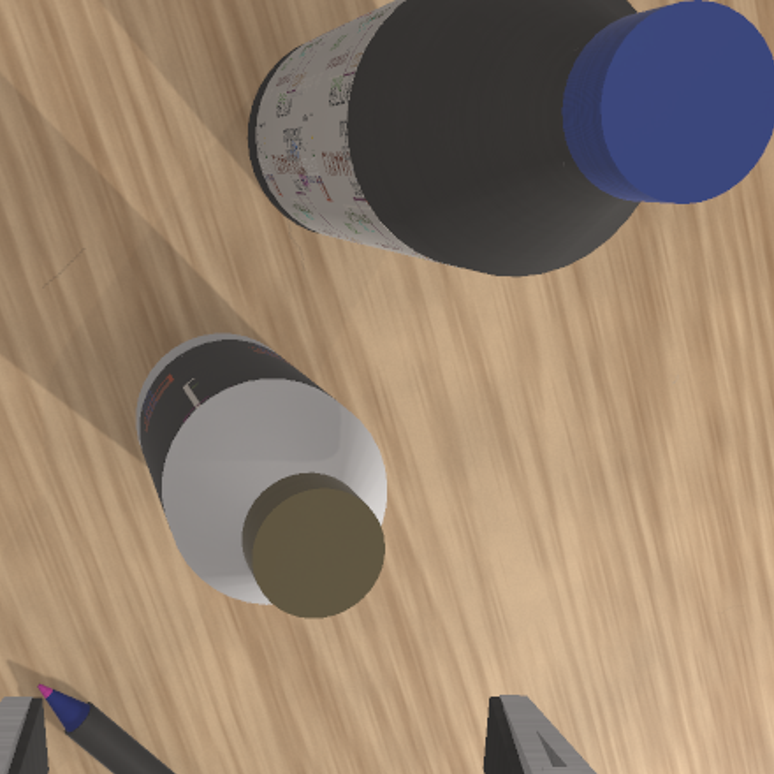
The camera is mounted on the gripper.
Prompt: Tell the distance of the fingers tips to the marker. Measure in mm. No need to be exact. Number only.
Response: 242

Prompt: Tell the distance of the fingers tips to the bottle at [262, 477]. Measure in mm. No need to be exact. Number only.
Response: 102

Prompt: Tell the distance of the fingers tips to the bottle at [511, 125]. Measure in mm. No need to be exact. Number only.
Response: 111

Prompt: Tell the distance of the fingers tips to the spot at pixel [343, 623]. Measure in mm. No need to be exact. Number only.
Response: 246

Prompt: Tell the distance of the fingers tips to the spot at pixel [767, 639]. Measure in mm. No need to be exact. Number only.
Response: 346

